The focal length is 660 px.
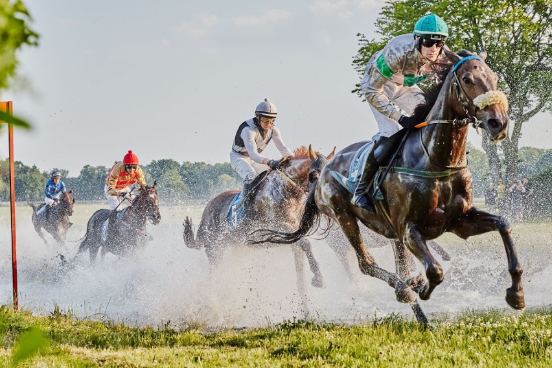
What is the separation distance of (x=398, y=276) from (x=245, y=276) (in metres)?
4.03

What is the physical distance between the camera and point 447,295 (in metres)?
9.79

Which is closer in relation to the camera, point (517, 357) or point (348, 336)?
point (517, 357)

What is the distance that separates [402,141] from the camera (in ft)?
20.4

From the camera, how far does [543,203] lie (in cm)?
2238

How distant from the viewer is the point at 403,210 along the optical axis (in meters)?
5.97

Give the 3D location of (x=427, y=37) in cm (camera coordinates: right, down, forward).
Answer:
(131, -126, 574)

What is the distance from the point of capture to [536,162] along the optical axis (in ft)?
183

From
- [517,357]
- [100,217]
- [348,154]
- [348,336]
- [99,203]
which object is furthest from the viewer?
[99,203]

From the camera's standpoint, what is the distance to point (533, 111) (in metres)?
25.6

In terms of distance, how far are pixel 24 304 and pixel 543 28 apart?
70.8ft

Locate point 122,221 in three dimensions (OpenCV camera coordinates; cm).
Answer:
(-308, 76, 1327)

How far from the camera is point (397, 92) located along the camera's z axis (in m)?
7.00

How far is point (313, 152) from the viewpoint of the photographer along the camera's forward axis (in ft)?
31.2

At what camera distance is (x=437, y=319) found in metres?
6.83

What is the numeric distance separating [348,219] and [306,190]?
2.35m

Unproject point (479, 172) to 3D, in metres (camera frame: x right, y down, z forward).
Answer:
(13.43, -0.79, 43.91)

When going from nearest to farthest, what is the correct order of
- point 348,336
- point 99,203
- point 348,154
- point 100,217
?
point 348,336 → point 348,154 → point 100,217 → point 99,203

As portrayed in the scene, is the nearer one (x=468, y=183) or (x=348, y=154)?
(x=468, y=183)

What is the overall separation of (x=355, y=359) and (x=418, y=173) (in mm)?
1828

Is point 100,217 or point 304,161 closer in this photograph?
point 304,161

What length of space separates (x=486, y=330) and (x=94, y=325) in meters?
4.24

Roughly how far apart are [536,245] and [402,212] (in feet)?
30.7
